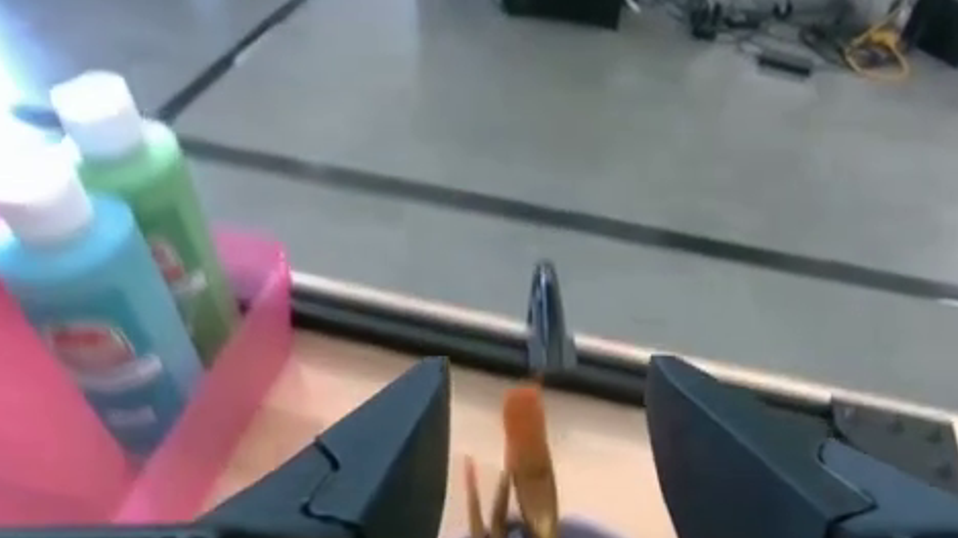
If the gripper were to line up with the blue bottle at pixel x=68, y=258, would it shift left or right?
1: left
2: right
1
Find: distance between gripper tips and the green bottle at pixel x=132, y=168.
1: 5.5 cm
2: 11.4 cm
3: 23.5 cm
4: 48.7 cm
3
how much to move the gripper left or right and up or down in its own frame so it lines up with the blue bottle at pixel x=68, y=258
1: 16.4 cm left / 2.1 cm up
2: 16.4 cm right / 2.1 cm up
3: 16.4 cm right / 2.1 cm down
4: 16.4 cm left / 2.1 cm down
4
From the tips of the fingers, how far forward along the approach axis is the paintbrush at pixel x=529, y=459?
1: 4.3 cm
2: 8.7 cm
1
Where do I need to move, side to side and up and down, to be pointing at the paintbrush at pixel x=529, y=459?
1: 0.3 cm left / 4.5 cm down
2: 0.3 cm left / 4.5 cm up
1
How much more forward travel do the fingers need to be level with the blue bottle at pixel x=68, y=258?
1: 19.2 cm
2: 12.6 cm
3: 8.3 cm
2
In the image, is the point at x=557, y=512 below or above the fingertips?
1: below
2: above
1
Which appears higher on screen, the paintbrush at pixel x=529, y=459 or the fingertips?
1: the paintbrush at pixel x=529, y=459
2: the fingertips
2
